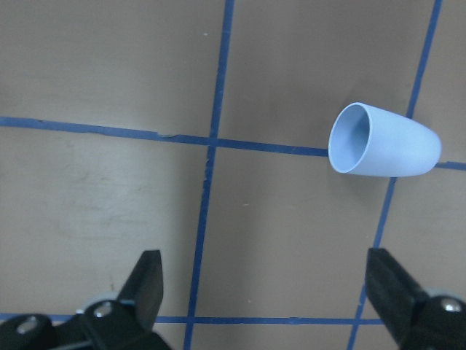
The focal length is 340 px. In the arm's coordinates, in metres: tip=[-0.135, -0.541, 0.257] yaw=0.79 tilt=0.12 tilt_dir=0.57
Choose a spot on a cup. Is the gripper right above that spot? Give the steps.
Cup: at (374, 141)
Going straight down, the gripper lands at: (227, 158)
Gap right in the picture ≈ 0.143 m
Gap up in the picture ≈ 0.025 m
Picture right, in the arm's axes = (cos(yaw), sin(yaw)) = (cos(0.79), sin(0.79)) = (0.704, 0.710)
Picture up, in the arm's axes = (-sin(yaw), cos(yaw)) = (-0.710, 0.704)
Move = gap right * picture right + gap up * picture up = 0.143 * (0.704, 0.710) + 0.025 * (-0.710, 0.704) = (0.083, 0.119) m
New position = tip + move = (-0.135, -0.541) + (0.083, 0.119) = (-0.052, -0.422) m
Length of the move = sqrt(0.083^2 + 0.119^2) = 0.145 m
Lined up (within 0.02 m)? 0.145 >= 0.02, so no
